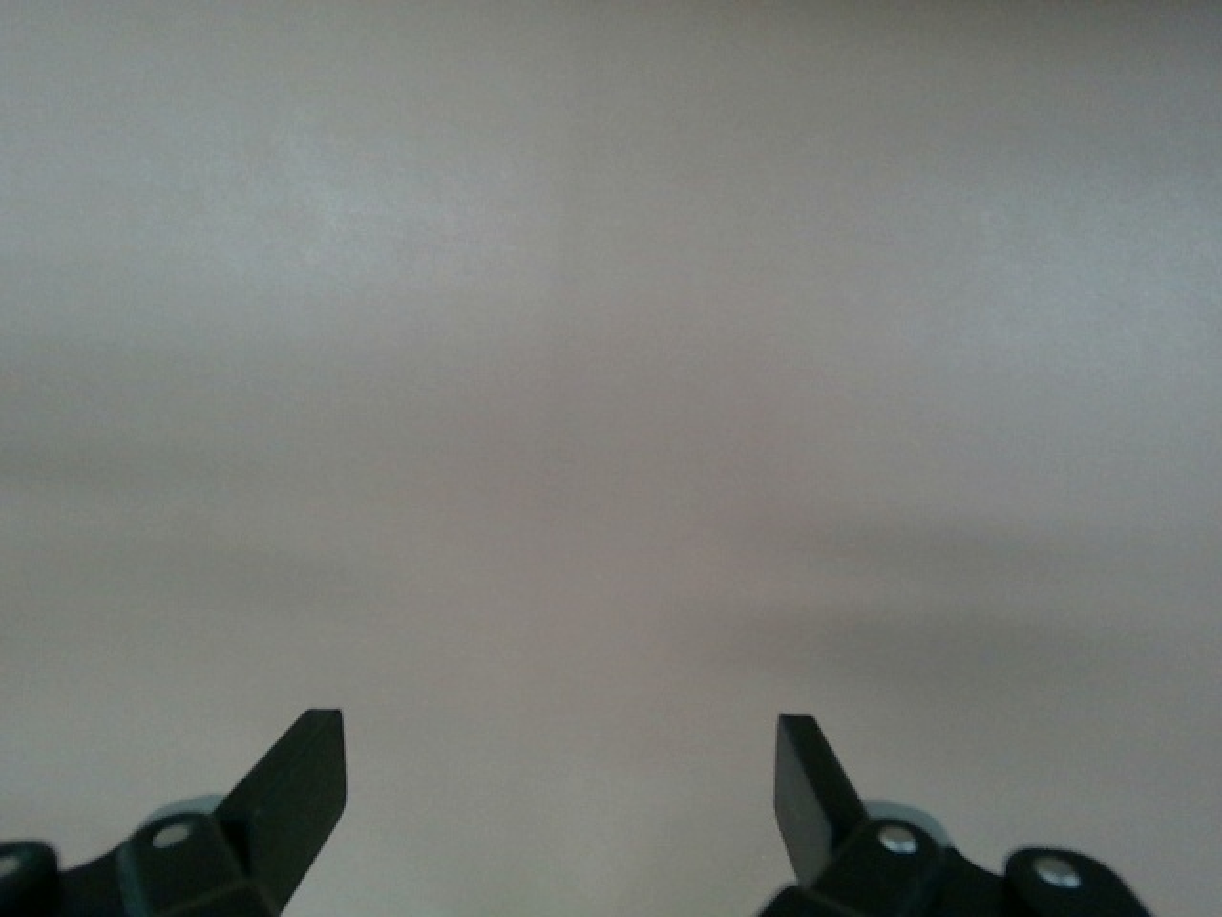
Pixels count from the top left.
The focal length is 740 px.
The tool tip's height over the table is 388 millimeters.
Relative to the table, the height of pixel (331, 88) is 0 millimeters.
